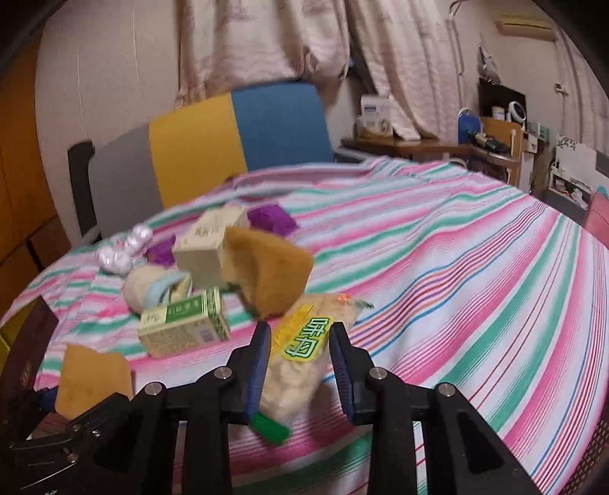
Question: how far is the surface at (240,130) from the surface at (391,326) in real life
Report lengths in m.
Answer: 0.924

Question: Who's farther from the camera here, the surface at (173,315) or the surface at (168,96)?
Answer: surface at (168,96)

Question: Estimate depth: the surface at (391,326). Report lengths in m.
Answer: 0.156

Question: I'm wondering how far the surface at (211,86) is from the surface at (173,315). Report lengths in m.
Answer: 1.127

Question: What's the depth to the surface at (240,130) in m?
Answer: 0.803

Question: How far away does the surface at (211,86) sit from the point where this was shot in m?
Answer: 0.795

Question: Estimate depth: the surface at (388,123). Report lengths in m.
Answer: 0.948

